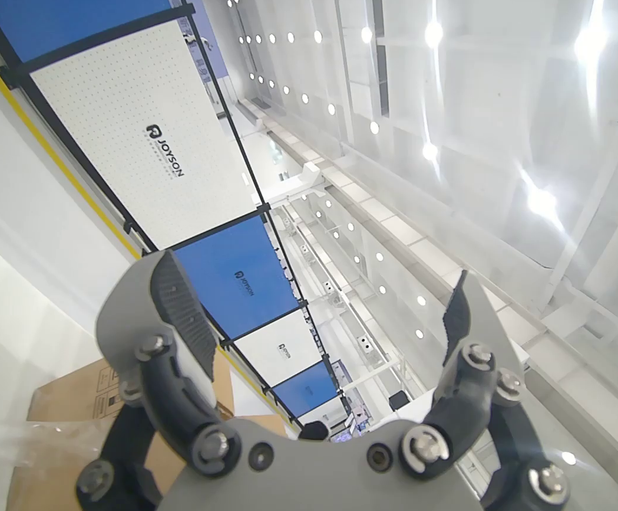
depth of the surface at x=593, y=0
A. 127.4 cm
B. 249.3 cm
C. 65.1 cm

B.

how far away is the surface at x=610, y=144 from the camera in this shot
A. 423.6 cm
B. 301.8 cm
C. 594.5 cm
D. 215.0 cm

B.

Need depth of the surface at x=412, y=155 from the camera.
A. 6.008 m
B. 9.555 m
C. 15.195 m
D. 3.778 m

A.

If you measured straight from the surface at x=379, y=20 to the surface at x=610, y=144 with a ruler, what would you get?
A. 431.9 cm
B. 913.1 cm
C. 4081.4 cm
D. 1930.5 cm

A.

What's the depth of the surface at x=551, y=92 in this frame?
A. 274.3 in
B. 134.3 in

B.

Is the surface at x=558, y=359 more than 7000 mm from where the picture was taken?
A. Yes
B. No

B.

